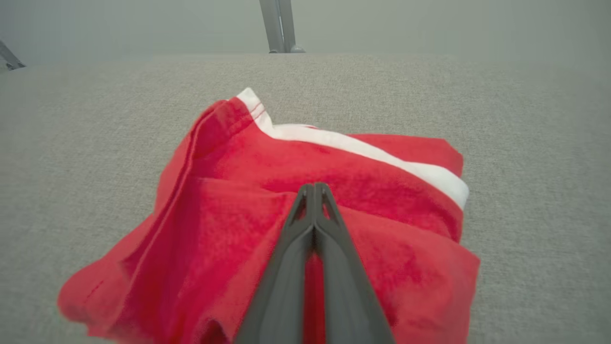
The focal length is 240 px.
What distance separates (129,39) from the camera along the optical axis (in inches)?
24.51

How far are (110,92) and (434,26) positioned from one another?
611 mm

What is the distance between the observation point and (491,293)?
12.2 centimetres

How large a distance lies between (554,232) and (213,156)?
0.224 meters

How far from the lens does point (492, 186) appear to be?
16.1cm

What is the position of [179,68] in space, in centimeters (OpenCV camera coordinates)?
(-16.1, -13.1, 29.6)

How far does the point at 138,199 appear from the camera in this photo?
0.560 feet

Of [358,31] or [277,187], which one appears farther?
[358,31]

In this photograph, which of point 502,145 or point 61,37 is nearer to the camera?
point 502,145

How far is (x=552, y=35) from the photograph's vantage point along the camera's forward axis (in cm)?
47.4

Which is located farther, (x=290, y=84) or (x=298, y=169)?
(x=290, y=84)

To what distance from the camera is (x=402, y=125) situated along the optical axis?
0.661 ft

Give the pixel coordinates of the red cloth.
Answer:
[229, 229]

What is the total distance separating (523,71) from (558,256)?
0.226 m

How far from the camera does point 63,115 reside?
0.251m

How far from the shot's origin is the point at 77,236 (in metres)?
0.156

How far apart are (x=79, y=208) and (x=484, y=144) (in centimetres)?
31.8

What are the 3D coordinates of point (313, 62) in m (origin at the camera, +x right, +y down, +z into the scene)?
(0.010, -0.130, 0.282)
